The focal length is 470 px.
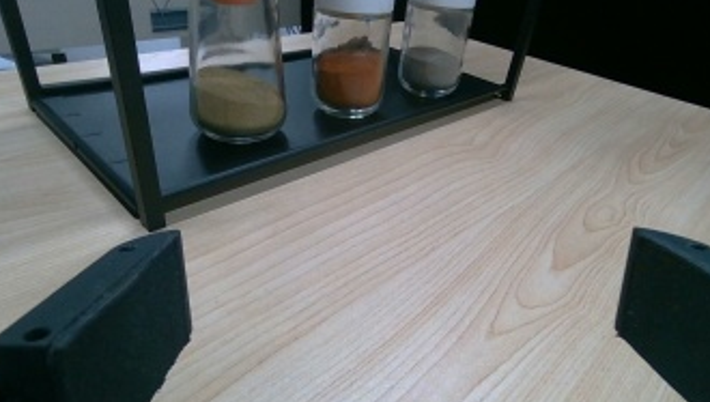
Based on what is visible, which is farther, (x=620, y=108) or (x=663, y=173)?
(x=620, y=108)

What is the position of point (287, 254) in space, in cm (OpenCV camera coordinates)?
(-3.8, 3.0, 26.2)

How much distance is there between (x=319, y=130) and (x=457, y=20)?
167 mm

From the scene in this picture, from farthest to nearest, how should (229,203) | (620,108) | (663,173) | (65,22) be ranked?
(65,22)
(620,108)
(663,173)
(229,203)

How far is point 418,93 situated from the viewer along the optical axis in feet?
1.533

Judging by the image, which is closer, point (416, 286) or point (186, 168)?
point (416, 286)

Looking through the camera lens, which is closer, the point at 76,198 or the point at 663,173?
the point at 76,198

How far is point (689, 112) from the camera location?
0.553 m

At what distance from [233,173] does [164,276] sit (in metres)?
0.221

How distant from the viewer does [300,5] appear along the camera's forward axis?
1827 millimetres

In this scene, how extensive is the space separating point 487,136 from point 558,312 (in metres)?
0.221

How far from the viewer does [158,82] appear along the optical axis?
1.411 ft

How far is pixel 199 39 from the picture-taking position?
310mm

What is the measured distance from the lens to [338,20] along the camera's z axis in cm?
36.7

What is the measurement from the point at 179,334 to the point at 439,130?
36.7 cm

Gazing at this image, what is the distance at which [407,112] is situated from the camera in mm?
411

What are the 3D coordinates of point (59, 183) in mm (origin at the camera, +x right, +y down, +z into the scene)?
(-189, -11, 295)

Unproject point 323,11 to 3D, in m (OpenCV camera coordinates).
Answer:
(-0.025, -0.148, 0.370)

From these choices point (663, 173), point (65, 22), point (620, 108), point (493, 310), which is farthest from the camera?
point (65, 22)

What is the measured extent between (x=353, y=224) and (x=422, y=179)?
8.2 centimetres

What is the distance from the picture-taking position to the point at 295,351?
8.13 inches

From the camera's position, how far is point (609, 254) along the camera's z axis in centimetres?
29.3

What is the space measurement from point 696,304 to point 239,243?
0.223 metres
